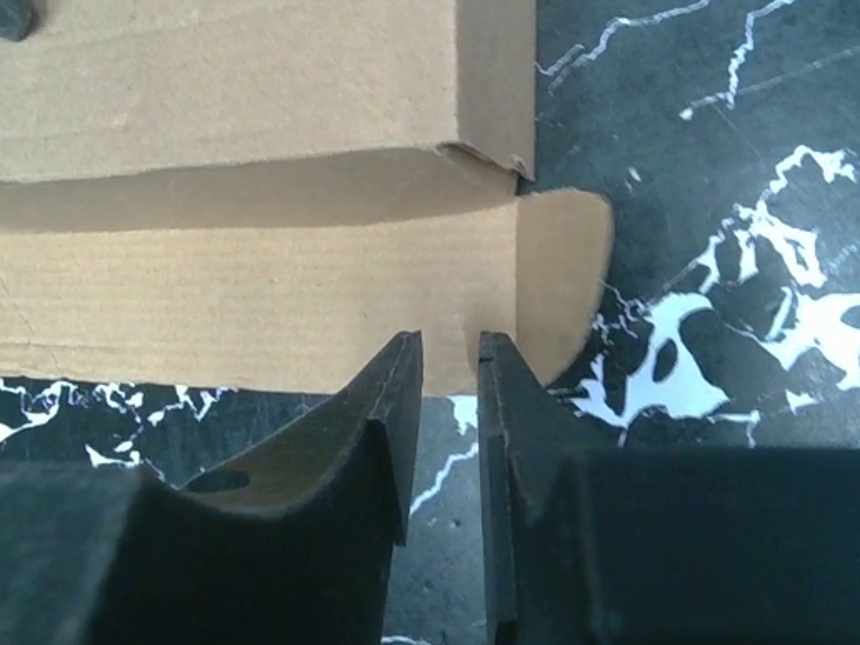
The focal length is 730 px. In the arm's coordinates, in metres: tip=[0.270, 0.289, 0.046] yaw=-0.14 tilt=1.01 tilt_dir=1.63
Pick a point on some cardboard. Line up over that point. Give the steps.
Cardboard: at (259, 309)
Where the gripper would land: (481, 346)
Offset right in the image ≈ -0.062 m
Offset up in the image ≈ 0.009 m
Image right, in the arm's axes = (cos(yaw), sin(yaw)) = (cos(-0.14), sin(-0.14)) = (0.990, -0.140)
Image up, in the arm's axes = (-sin(yaw), cos(yaw)) = (0.140, 0.990)
Move = offset right × image right + offset up × image up = -0.062 × (0.990, -0.140) + 0.009 × (0.140, 0.990) = (-0.060, 0.018) m
Goal = tip + move = (0.270, 0.289) + (-0.060, 0.018) = (0.210, 0.307) m
Distance to move = √((-0.060)² + 0.018²) = 0.063 m
Lined up before the move (within 0.02 m)? 0.063 ≥ 0.02, so no
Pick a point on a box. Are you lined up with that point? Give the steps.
Box: at (194, 184)
Where the gripper would land: (481, 346)
Offset right in the image ≈ -0.052 m
Offset up in the image ≈ 0.035 m
Image right, in the arm's axes = (cos(yaw), sin(yaw)) = (cos(-0.14), sin(-0.14)) = (0.990, -0.140)
Image up, in the arm's axes = (-sin(yaw), cos(yaw)) = (0.140, 0.990)
Move = offset right × image right + offset up × image up = -0.052 × (0.990, -0.140) + 0.035 × (0.140, 0.990) = (-0.047, 0.042) m
Goal = tip + move = (0.270, 0.289) + (-0.047, 0.042) = (0.223, 0.331) m
Distance to move = √((-0.047)² + 0.042²) = 0.063 m
Lined up (within 0.02 m)? 0.063 ≥ 0.02, so no
